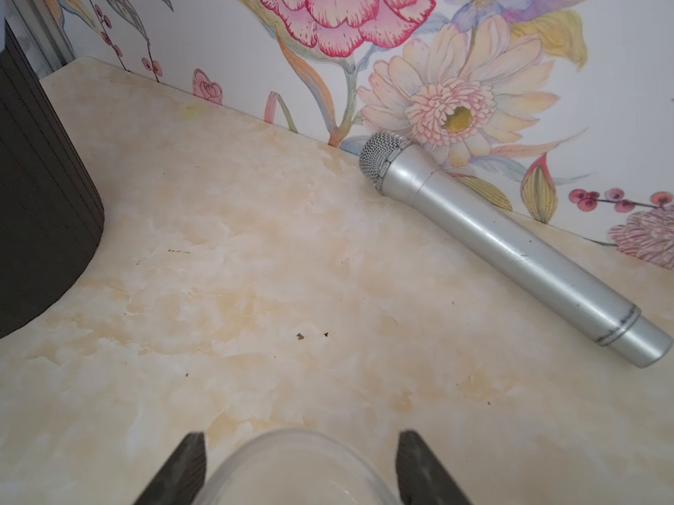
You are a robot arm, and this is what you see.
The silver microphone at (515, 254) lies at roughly 26.0 centimeters from the camera.
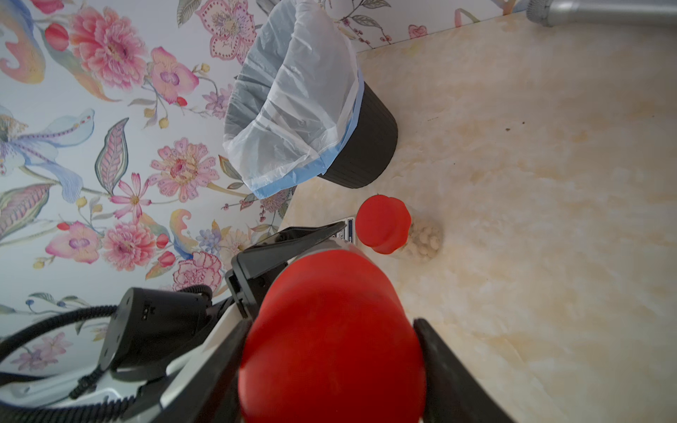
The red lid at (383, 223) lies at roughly 29.8 centimeters from the camera.
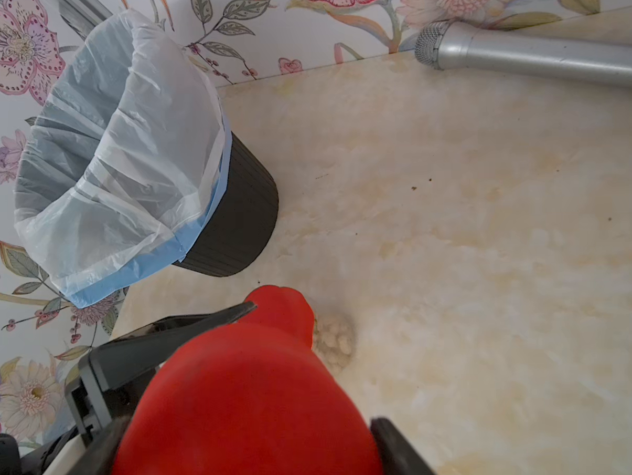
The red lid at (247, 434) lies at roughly 7.6 centimeters from the camera.
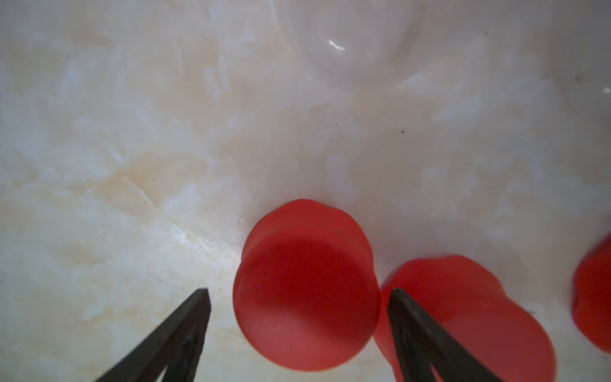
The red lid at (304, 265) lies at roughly 8.4 centimeters from the camera.
